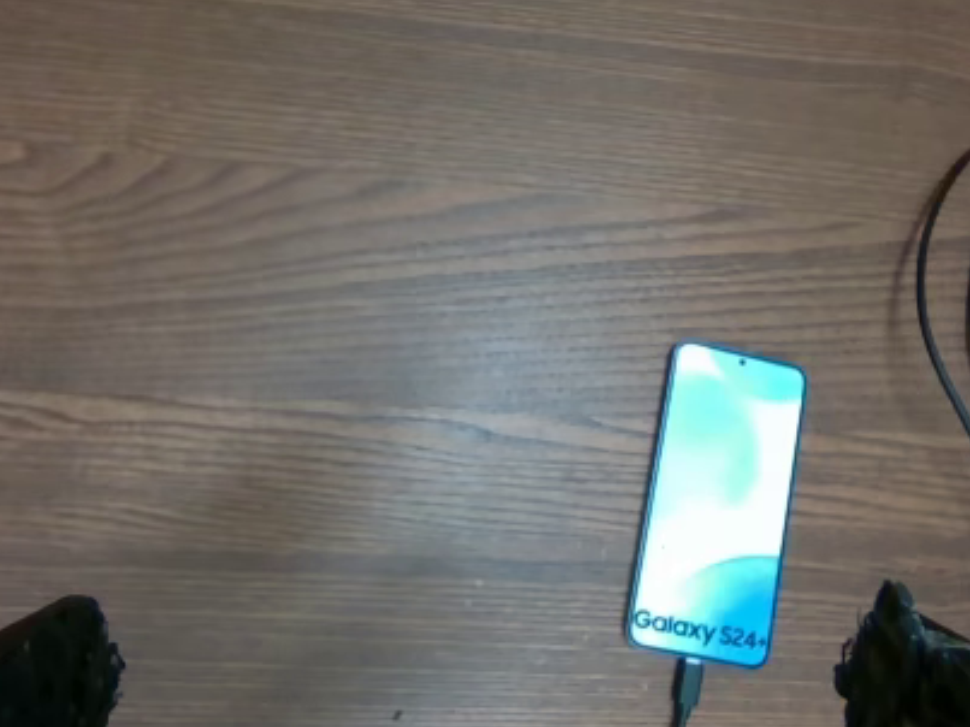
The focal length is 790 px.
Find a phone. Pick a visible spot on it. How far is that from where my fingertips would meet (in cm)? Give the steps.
Where the fingertips would meet: pixel (487, 643), depth ≈ 9.5 cm
Phone: pixel (730, 417), depth ≈ 40.9 cm
Ahead = object depth - fingertip depth = 40.9 - 9.5 = 31.4 cm
Right of the fingertips ≈ 12.4 cm
Down from the fingertips ≈ -0.7 cm
Distance = √(ahead² + right² + down²) = √(31.4² + 12.4² + (-0.7)²) = 33.8 cm
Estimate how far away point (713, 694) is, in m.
0.395
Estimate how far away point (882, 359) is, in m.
0.436
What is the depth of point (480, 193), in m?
0.415
